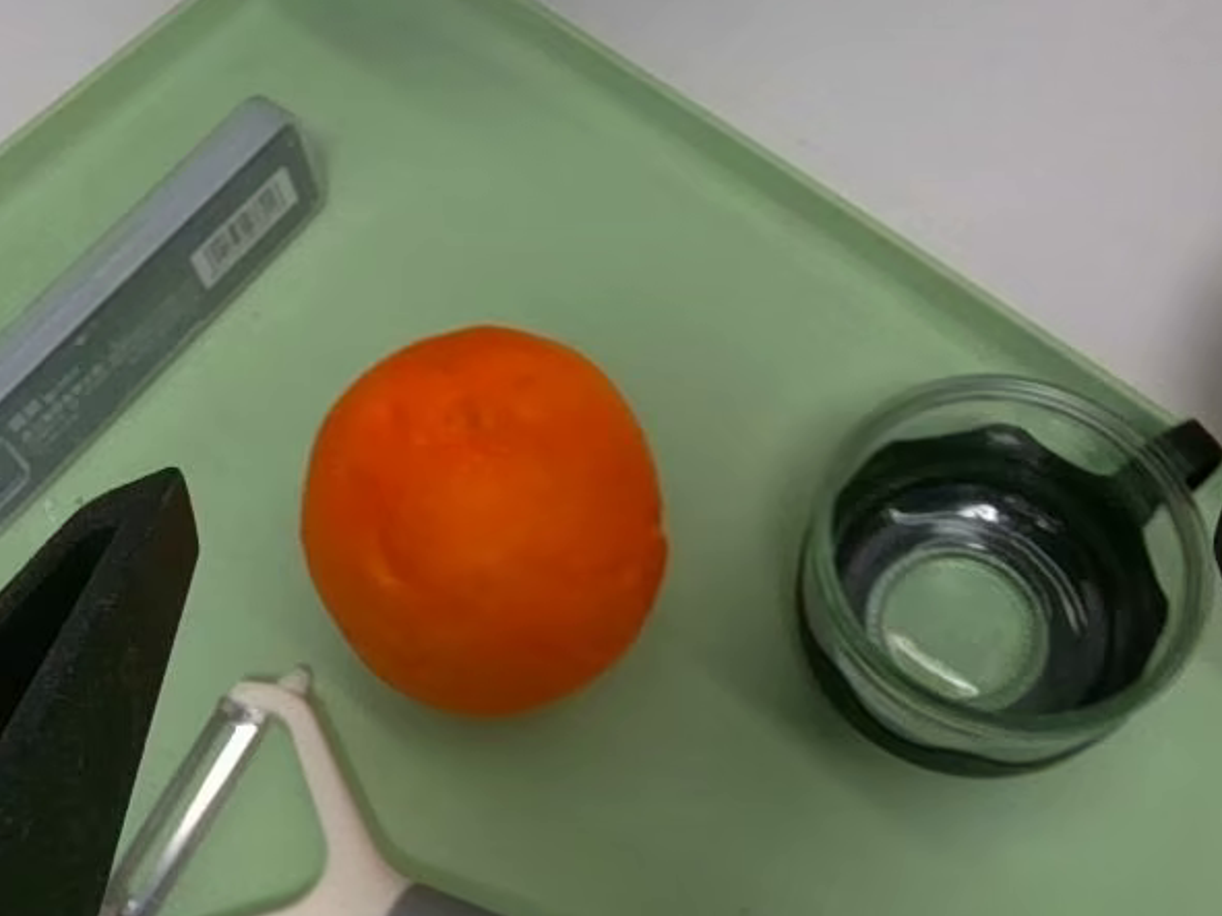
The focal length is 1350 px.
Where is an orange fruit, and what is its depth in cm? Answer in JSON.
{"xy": [478, 505], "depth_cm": 24.1}
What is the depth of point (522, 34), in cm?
37.4
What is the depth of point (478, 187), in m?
0.360
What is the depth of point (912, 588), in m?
0.308
